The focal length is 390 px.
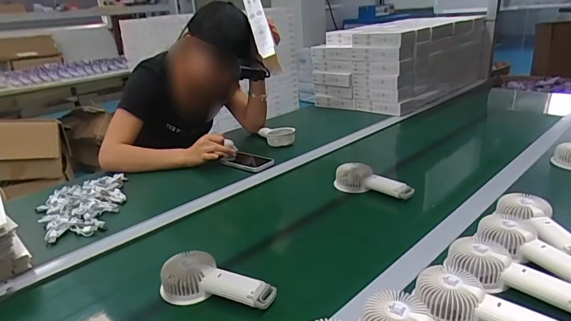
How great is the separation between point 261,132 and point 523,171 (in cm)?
74.7

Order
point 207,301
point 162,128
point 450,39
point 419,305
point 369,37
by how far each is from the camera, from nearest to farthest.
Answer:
point 419,305 → point 207,301 → point 162,128 → point 369,37 → point 450,39

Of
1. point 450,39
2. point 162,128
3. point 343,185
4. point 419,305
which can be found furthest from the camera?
point 450,39

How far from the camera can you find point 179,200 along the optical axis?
88.6 centimetres

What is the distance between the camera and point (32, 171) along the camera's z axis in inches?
94.32

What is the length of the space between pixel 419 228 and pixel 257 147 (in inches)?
29.06

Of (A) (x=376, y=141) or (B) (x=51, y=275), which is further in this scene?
(A) (x=376, y=141)

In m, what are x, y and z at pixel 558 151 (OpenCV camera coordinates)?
(0.637, -0.020, 0.903)

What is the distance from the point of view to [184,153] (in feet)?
3.367

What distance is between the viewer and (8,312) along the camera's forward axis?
1.995 ft

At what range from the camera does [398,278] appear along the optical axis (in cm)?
58.5

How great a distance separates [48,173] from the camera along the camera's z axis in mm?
2434

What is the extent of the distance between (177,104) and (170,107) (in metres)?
0.024

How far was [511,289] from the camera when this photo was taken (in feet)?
1.688

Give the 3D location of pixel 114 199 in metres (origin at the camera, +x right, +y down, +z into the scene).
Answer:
(-0.383, 0.088, 0.869)

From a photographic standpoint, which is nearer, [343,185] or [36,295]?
[36,295]

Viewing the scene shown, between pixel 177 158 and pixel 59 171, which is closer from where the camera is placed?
pixel 177 158

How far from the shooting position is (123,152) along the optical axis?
104.1 cm

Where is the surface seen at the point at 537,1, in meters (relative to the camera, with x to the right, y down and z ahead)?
(1.161, -0.733, 1.786)

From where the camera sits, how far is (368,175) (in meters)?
0.859

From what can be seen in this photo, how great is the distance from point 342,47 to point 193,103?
0.667 meters

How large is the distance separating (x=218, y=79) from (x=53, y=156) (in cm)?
177.1

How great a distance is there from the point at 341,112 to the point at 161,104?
726mm
